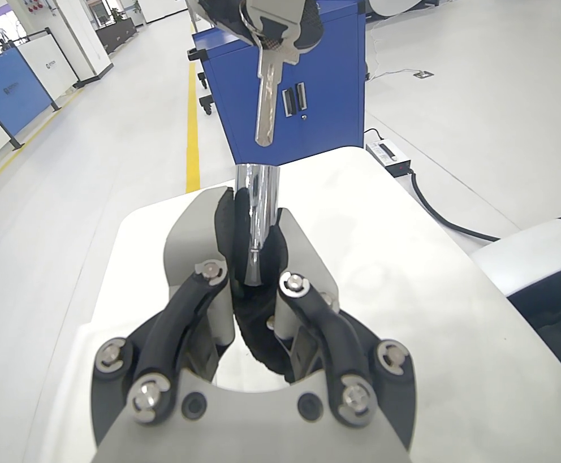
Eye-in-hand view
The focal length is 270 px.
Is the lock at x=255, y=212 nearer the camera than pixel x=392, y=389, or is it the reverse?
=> pixel x=392, y=389
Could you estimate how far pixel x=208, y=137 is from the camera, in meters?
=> 2.160m
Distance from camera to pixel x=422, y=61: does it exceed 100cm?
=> yep
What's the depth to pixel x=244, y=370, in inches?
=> 13.8in
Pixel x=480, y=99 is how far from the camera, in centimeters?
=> 184.9cm
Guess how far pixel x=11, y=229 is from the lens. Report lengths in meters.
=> 1.813m
